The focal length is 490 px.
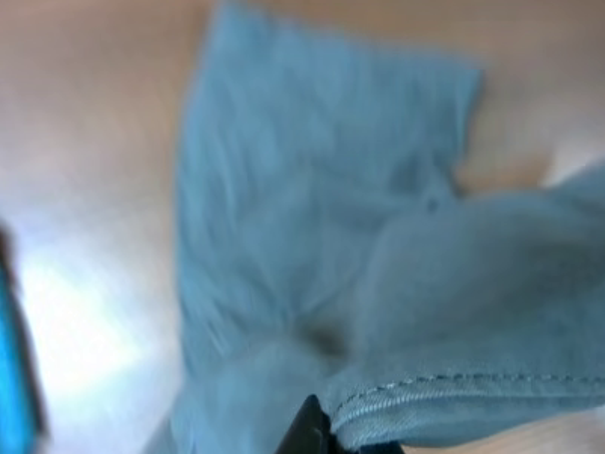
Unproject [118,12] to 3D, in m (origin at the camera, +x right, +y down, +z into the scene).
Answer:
(-0.179, -0.210, 0.502)

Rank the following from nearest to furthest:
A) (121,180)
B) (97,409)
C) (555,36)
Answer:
(97,409)
(121,180)
(555,36)

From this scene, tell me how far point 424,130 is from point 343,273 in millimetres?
169

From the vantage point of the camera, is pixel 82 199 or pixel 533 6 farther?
pixel 533 6

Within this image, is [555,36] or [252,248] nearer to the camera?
[252,248]

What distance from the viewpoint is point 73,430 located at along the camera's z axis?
44.0 centimetres

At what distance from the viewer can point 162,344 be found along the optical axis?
454mm

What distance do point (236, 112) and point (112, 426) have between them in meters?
0.310

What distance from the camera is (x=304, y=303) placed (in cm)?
45.6

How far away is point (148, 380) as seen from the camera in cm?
44.8

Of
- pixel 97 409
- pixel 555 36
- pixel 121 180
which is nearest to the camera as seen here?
pixel 97 409

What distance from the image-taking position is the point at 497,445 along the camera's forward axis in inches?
17.55

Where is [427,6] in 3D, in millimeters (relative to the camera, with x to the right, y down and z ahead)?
(133, -232, 514)

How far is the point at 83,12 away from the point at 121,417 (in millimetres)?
385

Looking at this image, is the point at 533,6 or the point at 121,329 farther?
the point at 533,6

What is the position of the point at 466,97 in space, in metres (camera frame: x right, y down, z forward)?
(0.171, -0.134, 0.499)

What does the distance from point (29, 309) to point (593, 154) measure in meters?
0.573

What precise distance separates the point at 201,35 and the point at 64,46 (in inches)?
5.12

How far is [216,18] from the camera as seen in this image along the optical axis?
0.504 meters

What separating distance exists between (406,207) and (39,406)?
37.9 centimetres

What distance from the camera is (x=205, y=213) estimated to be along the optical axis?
0.473 m

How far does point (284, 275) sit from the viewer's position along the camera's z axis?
1.518 feet

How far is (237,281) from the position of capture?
462 mm
